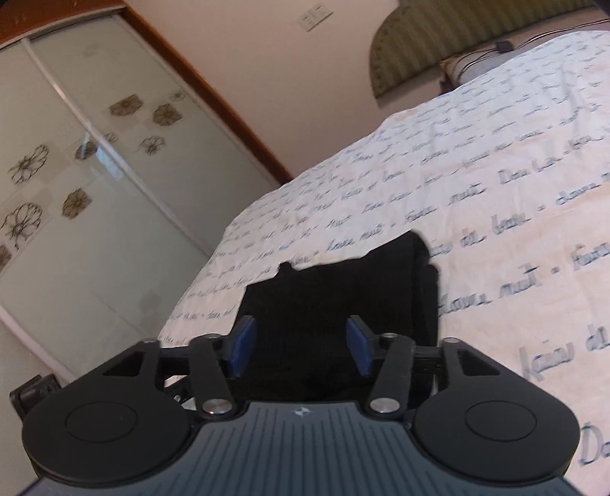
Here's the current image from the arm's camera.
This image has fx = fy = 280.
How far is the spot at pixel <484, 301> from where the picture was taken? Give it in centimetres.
16.4 centimetres

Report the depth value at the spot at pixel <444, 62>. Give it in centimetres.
91.9 centimetres

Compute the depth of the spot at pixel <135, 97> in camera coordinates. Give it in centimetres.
102.1 centimetres

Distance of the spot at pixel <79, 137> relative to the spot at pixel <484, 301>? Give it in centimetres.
127.6 centimetres

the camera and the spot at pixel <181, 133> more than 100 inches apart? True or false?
false

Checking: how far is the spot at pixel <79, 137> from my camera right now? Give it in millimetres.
783 millimetres

